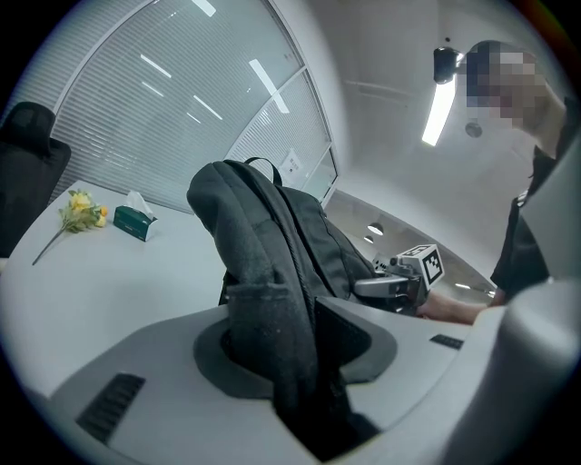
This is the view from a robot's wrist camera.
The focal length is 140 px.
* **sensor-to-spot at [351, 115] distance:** 174 centimeters.
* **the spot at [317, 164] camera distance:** 177 centimeters.
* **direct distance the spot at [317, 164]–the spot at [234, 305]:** 199 centimeters.
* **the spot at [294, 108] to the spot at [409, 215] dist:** 254 centimeters.
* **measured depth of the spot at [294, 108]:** 102 centimeters.
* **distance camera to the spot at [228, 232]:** 9 centimeters.
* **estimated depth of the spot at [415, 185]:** 214 centimeters.
